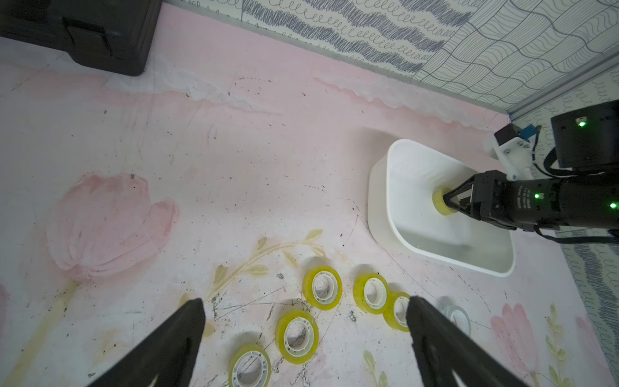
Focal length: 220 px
Estimate depth: the spot at pixel x=553, y=72. (in centimeters)
Somewhere near 53.5 cm.
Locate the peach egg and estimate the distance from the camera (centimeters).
I can't see the peach egg here.
What's the distance from my viewpoint to the spot at pixel x=518, y=35 in centimeters?
Roughly 45.0 cm from the viewpoint.
Locate the white shallow plastic storage box and estimate the distance from the camera (centimeters).
x=378, y=187, 32.0 cm
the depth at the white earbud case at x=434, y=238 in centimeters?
I can't find the white earbud case in this picture.
